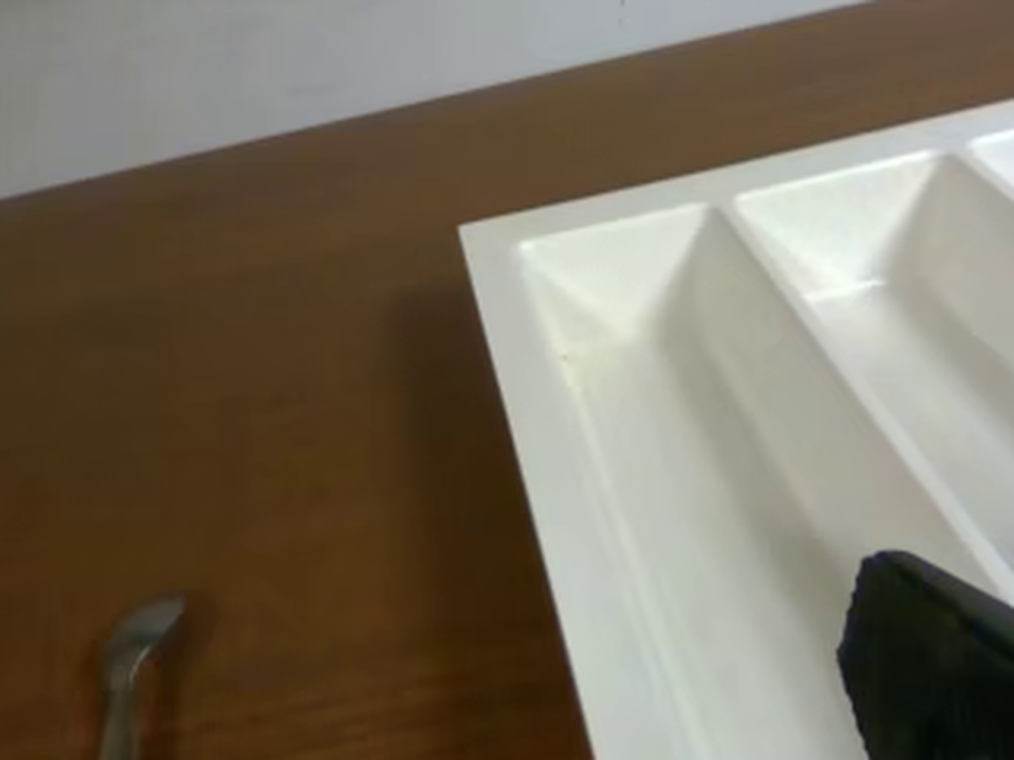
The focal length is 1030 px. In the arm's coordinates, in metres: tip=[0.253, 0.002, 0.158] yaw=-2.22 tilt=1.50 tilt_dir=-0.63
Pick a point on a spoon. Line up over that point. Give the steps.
Spoon: at (144, 628)
Where the gripper would land: below the picture
Gap right in the picture ~ -0.109 m
Gap up in the picture ~ 0.150 m
Picture right, in the arm's axes = (cos(yaw), sin(yaw)) = (cos(-2.22), sin(-2.22)) = (-0.605, -0.797)
Picture up, in the arm's axes = (-sin(yaw), cos(yaw)) = (0.797, -0.605)
Move = gap right * picture right + gap up * picture up = -0.109 * (-0.605, -0.797) + 0.150 * (0.797, -0.605) = (0.185, -0.004) m
Target = tip + move = (0.253, 0.002) + (0.185, -0.004) = (0.438, -0.002) m
Distance to move = sqrt(0.185**2 + (-0.004)**2) = 0.185 m
Lined up before the move (within 0.02 m)? 0.185 >= 0.02, so no
